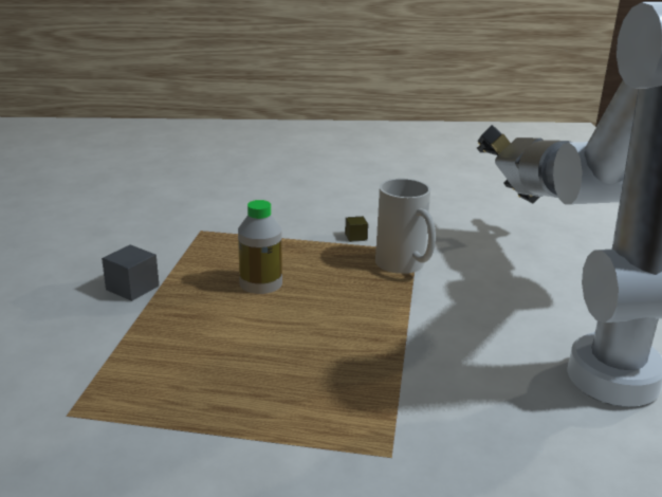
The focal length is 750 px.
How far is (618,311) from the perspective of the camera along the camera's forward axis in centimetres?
74.1

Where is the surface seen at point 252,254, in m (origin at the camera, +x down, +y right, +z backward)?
(0.007, -0.100, -0.953)

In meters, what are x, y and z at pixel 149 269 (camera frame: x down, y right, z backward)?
(0.026, -0.233, -0.966)

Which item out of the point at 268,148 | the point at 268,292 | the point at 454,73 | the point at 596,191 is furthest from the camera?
the point at 454,73

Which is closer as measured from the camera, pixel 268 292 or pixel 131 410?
pixel 131 410

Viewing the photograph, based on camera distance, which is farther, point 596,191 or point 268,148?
point 268,148

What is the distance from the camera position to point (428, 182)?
4.389 feet

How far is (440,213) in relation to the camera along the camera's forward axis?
1221 millimetres

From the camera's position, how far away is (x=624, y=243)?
29.23 inches

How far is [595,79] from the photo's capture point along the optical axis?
1.63m

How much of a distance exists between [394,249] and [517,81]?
0.77 m

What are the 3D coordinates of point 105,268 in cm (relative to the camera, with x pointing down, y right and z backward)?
(2.5, -28.8, -96.0)

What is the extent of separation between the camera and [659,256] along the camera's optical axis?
731mm

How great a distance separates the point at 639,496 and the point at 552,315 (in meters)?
0.30

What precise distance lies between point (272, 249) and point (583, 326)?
15.67 inches

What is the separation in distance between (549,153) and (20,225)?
77.8 centimetres

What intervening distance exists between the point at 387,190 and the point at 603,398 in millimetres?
404

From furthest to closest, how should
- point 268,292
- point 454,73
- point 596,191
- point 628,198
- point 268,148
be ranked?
point 454,73 → point 268,148 → point 268,292 → point 596,191 → point 628,198

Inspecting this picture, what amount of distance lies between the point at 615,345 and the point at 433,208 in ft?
1.64

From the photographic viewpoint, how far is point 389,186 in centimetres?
104.2

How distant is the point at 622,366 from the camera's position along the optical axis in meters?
0.79

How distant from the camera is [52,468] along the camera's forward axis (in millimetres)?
691

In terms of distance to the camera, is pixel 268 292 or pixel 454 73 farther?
pixel 454 73
